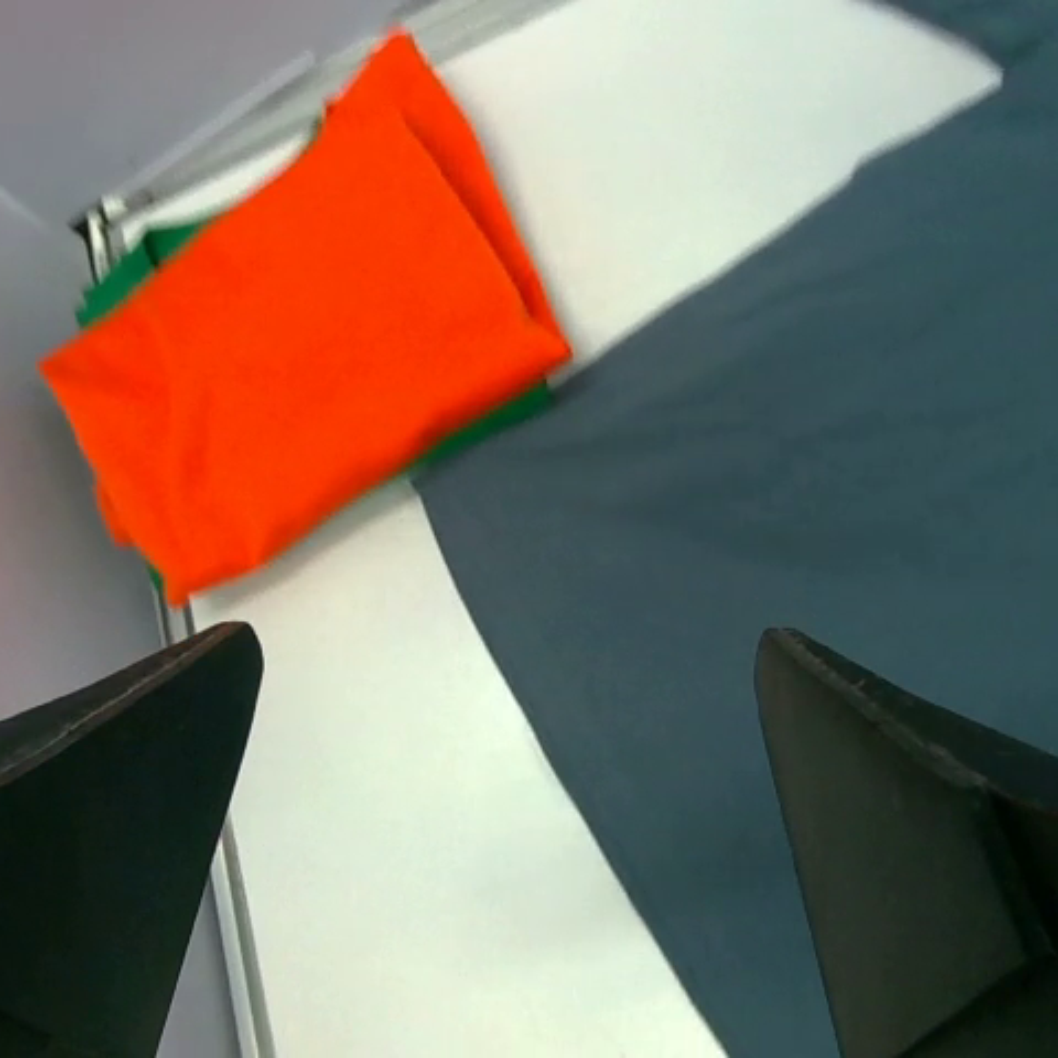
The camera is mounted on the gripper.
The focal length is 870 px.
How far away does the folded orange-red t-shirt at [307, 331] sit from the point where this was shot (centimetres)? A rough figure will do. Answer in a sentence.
The estimated depth of the folded orange-red t-shirt at [307, 331] from the camera is 44 cm.
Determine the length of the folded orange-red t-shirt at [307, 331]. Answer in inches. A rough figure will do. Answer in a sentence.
Lengthwise, the folded orange-red t-shirt at [307, 331] comes in at around 10 in.
